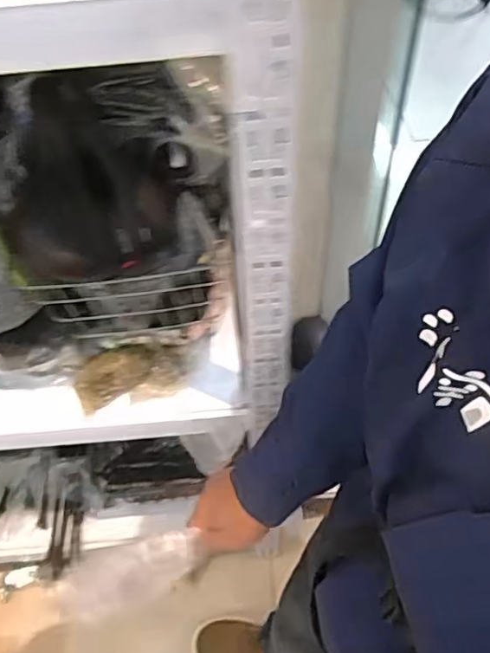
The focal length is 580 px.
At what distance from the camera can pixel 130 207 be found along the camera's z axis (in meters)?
0.654

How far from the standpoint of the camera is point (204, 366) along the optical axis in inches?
33.47

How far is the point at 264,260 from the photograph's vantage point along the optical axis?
1.849ft

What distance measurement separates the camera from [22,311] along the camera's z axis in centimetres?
75.4

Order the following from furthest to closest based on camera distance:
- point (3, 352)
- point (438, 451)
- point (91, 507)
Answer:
point (91, 507)
point (3, 352)
point (438, 451)

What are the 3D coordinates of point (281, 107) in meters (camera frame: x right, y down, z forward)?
(0.028, -0.167, 0.415)

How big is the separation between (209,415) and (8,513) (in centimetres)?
65.2

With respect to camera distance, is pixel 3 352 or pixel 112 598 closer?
pixel 112 598

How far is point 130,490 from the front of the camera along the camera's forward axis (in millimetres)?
1125

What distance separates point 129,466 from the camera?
114.2cm

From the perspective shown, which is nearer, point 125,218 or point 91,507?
point 125,218

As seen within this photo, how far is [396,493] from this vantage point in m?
0.379

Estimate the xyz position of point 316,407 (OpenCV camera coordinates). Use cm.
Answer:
(6.7, 7.1, 57.0)

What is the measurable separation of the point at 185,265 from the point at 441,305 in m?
0.467

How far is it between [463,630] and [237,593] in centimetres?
112.3

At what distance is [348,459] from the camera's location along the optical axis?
571 millimetres

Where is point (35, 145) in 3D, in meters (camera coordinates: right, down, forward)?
(-0.244, -0.213, 0.638)

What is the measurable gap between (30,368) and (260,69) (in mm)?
570

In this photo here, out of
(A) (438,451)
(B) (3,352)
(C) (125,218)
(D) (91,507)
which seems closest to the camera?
(A) (438,451)

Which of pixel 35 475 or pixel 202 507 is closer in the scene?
pixel 202 507

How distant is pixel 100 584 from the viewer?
2.145ft

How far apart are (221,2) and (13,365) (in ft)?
1.981

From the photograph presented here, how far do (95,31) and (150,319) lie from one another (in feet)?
1.525
